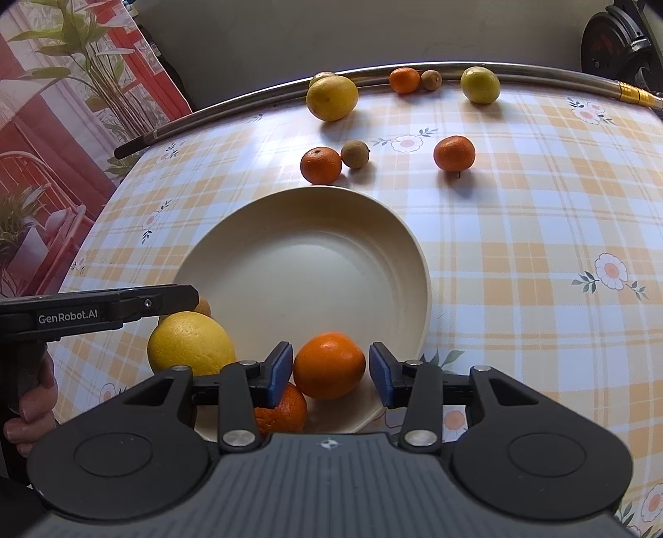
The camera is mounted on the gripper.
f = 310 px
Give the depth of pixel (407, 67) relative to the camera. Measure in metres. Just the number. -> 0.319
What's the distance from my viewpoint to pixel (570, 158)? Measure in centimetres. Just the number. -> 21.1
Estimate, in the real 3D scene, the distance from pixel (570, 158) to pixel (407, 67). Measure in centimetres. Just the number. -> 22.7
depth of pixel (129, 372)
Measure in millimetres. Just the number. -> 233
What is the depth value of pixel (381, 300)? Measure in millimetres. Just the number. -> 197
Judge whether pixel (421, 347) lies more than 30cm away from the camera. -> Nope.
